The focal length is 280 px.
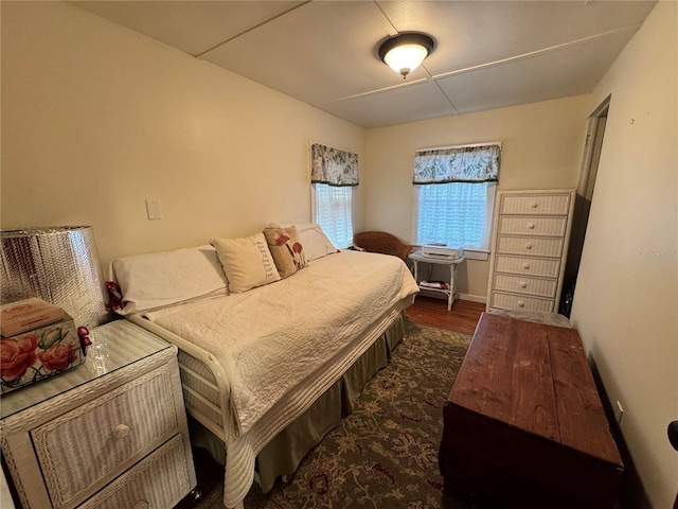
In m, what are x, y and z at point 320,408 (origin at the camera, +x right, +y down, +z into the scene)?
(-0.10, 0.86, 1.53)

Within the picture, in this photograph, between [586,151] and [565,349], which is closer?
[565,349]

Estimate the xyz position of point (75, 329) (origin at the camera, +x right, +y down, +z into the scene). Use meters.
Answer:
(-0.97, 0.27, 1.01)

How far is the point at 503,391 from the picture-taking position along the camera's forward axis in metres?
1.21

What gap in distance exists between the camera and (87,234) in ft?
4.21

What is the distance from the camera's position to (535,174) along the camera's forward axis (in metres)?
3.00

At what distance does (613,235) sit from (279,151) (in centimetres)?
255

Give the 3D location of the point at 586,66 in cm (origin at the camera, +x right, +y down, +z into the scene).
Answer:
(188, -143, 209)

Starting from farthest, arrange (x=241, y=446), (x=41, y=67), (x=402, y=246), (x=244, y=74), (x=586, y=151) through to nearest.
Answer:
(x=402, y=246), (x=586, y=151), (x=244, y=74), (x=41, y=67), (x=241, y=446)

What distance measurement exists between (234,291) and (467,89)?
8.69 feet

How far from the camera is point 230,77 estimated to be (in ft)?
7.06

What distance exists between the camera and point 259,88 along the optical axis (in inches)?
93.7

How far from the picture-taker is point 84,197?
4.93 ft

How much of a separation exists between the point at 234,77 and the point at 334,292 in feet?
6.09

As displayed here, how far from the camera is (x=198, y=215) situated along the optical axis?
80.9 inches

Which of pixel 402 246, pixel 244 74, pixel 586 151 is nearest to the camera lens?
pixel 244 74

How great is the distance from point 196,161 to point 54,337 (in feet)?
4.65

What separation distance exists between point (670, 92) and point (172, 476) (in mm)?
2654

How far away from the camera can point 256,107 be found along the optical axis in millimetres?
2383

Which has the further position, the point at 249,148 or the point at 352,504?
the point at 249,148

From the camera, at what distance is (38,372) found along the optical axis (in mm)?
916

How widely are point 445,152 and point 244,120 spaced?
2.36m

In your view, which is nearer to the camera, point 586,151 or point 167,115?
point 167,115
